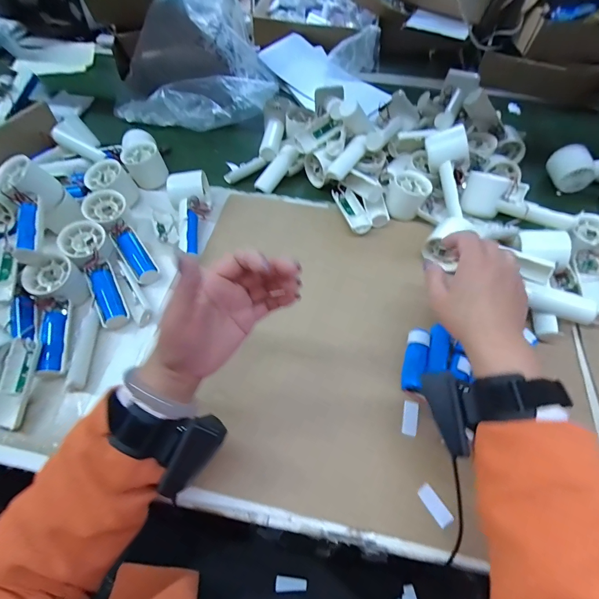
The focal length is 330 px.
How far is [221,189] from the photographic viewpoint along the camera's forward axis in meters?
0.552

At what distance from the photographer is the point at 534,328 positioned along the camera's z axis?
0.406 m

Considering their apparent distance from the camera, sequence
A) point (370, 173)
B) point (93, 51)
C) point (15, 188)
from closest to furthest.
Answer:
1. point (15, 188)
2. point (370, 173)
3. point (93, 51)

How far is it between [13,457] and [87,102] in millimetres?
720

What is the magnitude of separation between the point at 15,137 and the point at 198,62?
346 mm

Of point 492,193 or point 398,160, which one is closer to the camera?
point 492,193

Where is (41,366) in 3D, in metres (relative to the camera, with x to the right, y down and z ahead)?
(-0.295, 0.077, 0.375)

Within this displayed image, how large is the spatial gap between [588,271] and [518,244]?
10.1 centimetres

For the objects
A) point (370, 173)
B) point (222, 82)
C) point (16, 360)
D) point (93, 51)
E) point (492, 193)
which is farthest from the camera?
point (93, 51)

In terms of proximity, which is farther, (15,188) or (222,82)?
(222,82)

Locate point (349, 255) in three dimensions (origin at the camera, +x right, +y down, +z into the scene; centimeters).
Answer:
(7.5, -6.7, 49.6)

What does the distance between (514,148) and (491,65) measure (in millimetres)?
295

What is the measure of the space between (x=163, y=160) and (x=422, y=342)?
0.491 metres

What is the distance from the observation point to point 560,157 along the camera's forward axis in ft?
1.825

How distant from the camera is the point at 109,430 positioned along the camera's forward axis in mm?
266

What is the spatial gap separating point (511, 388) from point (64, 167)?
0.673 metres

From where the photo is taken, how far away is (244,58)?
0.718m

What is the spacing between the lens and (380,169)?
0.535 m

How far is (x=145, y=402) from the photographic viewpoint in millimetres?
273

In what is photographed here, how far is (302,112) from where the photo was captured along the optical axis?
1.980 ft

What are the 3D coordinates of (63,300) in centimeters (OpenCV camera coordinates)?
(-29.5, 0.1, 40.9)

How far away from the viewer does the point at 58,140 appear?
1.735ft

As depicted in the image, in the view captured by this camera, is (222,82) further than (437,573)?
Yes
